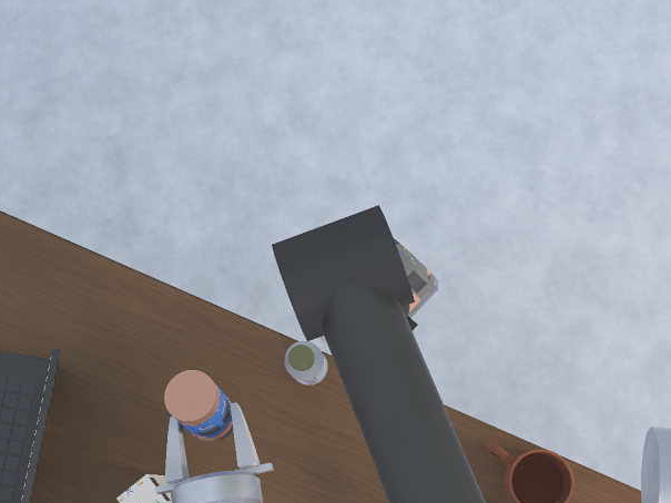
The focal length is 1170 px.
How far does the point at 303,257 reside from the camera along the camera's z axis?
0.904 metres

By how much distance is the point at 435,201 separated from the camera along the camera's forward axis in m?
2.271

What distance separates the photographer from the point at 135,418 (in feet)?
4.829

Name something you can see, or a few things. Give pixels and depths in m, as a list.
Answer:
- bottle (199, 406): 1.040 m
- mug (536, 480): 1.415 m

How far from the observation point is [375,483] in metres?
1.433

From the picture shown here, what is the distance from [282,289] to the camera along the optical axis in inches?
88.93

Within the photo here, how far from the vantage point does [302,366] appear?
136.7 centimetres

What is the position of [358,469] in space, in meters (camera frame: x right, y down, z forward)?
(0.029, 0.268, 1.438)

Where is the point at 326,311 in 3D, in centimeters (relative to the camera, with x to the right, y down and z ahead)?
(-0.7, 4.7, 90.4)

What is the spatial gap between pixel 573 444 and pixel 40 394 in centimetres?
107.4

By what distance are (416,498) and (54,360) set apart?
59.3 cm

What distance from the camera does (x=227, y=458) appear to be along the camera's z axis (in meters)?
1.453

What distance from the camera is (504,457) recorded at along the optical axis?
1.349m
